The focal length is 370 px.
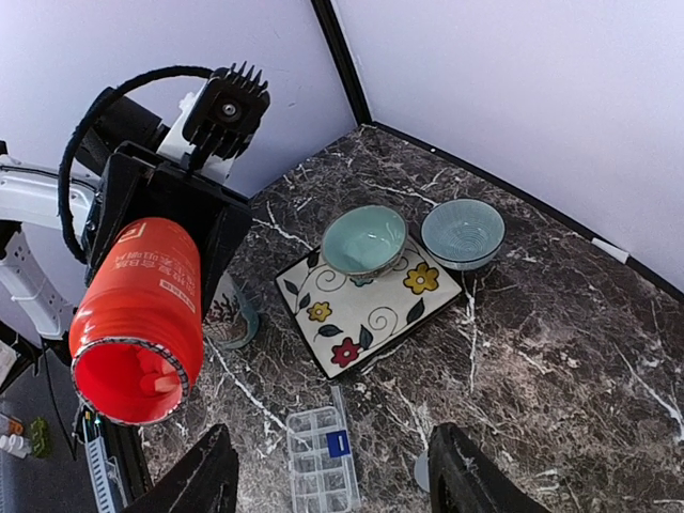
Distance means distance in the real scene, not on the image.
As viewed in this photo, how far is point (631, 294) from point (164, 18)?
86.4 centimetres

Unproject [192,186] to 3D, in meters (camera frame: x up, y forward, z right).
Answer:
(0.043, 0.208, -0.084)

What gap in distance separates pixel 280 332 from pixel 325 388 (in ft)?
0.379

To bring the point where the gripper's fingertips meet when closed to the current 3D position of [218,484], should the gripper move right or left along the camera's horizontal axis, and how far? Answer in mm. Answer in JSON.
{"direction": "left", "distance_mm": 30}

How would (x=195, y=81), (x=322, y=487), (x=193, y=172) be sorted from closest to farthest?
1. (x=193, y=172)
2. (x=322, y=487)
3. (x=195, y=81)

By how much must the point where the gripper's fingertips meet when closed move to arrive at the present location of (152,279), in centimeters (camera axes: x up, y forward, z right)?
(4.4, 2.7, -6.5)

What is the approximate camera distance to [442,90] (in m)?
0.570

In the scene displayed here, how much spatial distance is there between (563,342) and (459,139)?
0.409m

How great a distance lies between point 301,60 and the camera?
719mm

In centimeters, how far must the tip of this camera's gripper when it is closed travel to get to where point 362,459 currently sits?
32.4

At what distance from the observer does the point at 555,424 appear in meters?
0.314

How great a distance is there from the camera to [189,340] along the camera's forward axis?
0.115 m

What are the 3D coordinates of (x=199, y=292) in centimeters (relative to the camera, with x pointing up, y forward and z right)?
(-1.5, 15.2, -5.8)

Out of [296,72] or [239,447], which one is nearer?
[239,447]

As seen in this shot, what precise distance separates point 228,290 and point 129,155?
11.17 inches

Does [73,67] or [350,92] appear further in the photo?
[350,92]

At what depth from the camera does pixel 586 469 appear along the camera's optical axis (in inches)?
10.61

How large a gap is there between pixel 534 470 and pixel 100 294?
400 millimetres

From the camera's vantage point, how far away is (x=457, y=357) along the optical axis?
407 mm

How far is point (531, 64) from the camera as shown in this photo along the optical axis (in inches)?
15.10

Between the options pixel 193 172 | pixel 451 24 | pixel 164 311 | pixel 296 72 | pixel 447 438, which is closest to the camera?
pixel 447 438

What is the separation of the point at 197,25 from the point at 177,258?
63.4cm

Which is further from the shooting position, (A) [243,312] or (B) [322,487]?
(A) [243,312]

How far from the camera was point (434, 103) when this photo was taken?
616mm

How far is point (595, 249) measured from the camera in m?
0.422

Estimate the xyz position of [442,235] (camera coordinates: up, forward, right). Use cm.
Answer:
(3.0, 48.1, 15.0)

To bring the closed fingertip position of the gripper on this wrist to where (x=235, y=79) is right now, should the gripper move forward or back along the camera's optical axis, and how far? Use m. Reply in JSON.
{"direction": "forward", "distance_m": 0.073}
